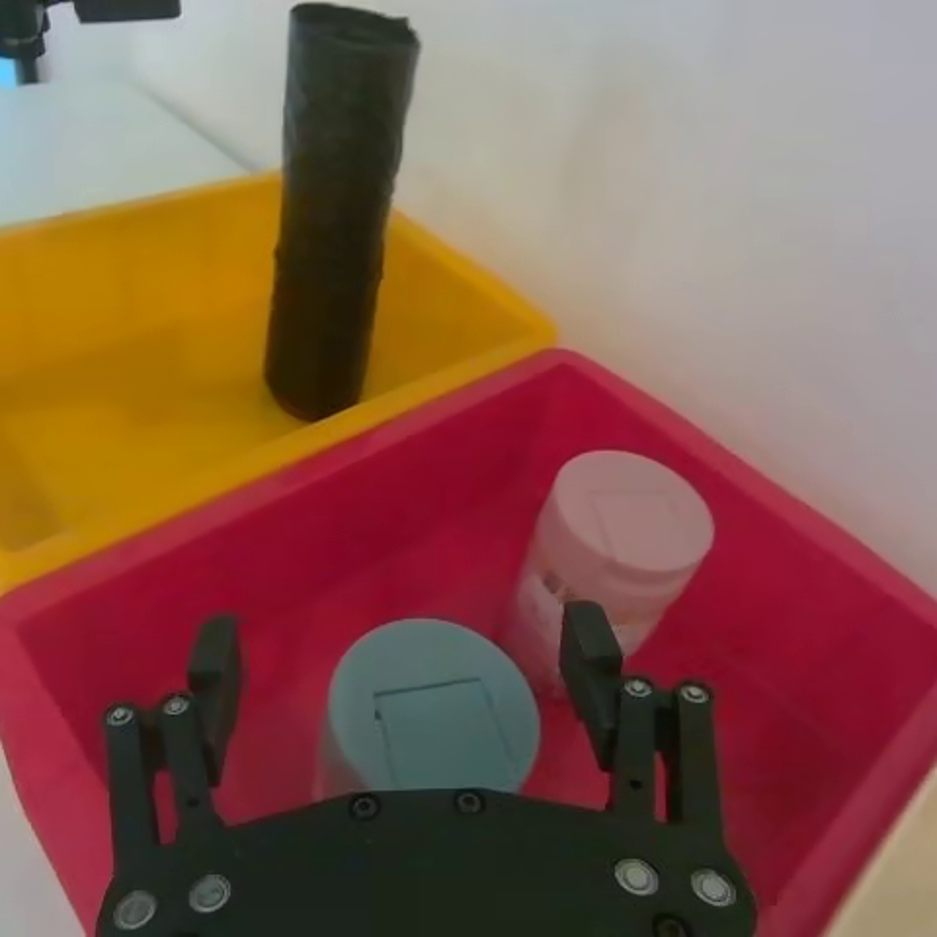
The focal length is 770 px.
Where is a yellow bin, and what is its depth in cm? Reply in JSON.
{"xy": [51, 375], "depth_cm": 35.0}
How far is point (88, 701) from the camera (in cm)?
22.9
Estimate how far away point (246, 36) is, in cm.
47.6
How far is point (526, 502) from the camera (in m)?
0.335
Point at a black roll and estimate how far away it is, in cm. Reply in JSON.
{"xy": [352, 57], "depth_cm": 23.6}
